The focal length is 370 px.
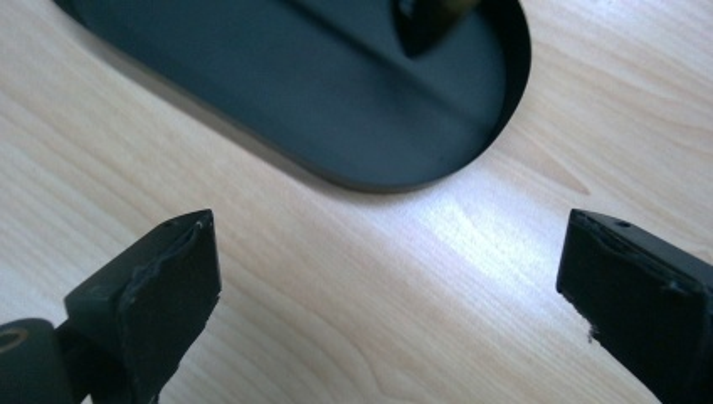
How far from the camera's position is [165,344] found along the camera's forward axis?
0.068m

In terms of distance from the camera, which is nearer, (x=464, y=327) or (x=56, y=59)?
(x=464, y=327)

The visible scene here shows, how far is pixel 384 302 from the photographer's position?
0.203m

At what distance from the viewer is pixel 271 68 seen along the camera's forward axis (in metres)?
0.223

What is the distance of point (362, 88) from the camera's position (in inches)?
8.71

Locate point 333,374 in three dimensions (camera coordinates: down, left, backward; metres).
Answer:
(0.094, 0.012, -0.198)

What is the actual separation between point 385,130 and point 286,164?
0.062m

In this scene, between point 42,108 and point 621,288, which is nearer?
point 621,288

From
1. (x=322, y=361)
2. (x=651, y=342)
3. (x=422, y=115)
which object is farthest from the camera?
(x=422, y=115)

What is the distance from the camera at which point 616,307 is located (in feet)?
0.243

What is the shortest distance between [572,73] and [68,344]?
265 millimetres

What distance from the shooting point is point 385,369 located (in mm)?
198

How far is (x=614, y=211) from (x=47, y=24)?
0.362m

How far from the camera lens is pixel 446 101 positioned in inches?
8.67

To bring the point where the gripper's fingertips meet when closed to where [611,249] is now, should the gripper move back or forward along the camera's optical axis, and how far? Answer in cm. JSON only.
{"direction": "back", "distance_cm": 3.8}

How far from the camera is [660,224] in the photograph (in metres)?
0.211

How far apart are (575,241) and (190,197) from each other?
194 mm

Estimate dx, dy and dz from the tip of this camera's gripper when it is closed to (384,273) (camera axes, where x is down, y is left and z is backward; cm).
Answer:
(3.4, -0.7, -9.3)

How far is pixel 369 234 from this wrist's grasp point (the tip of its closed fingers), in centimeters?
9.7

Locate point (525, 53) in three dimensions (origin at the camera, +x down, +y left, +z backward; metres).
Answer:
(-0.088, -0.100, -0.214)

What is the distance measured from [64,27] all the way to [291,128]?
0.515ft

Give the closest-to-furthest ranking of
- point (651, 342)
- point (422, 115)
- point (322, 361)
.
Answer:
point (651, 342) → point (322, 361) → point (422, 115)

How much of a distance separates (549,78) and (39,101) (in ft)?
1.016

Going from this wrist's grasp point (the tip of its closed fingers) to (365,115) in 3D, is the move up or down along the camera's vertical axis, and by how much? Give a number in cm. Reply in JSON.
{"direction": "up", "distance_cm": 5.8}

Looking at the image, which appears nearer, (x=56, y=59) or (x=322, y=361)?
(x=322, y=361)

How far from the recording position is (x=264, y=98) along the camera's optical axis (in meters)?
0.220

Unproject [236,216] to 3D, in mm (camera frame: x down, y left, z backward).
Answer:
(8, 69, -210)
